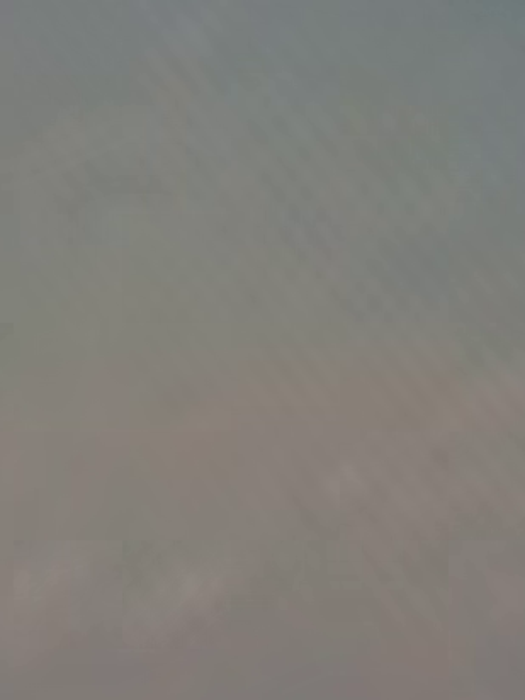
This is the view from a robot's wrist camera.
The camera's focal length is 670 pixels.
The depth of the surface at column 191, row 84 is 26.7 centimetres.
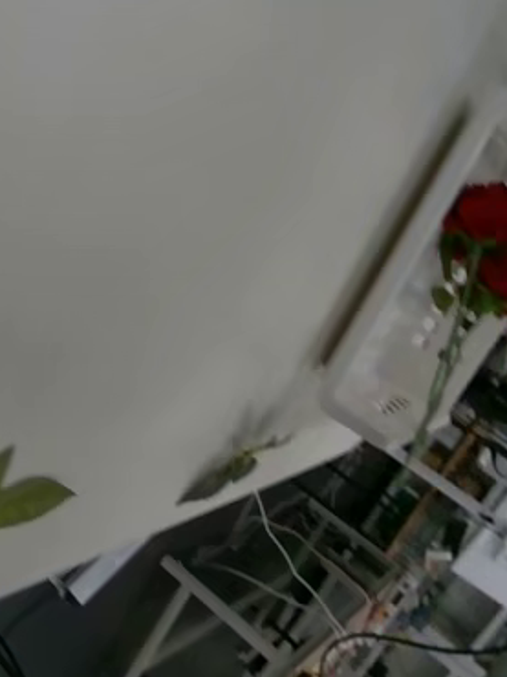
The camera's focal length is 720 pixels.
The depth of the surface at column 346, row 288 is 75.1 centimetres.
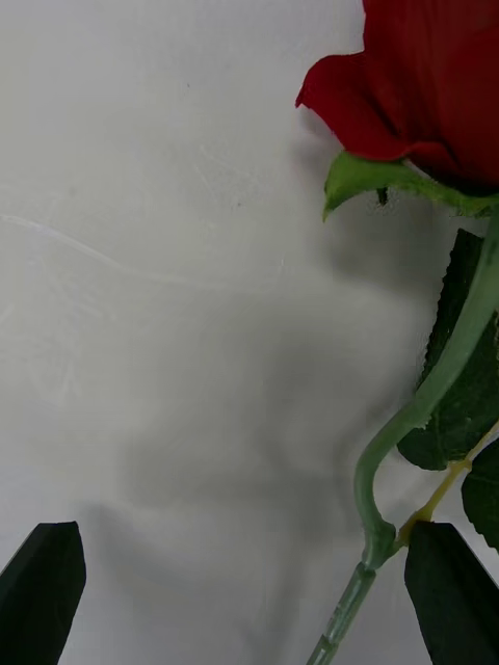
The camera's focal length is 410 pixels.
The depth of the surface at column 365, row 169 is 8.0 centimetres.
